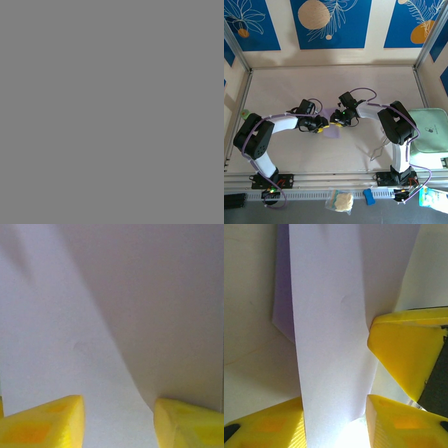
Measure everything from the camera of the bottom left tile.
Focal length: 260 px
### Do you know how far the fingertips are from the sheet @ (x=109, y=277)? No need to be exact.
I'd put it at 5 centimetres.

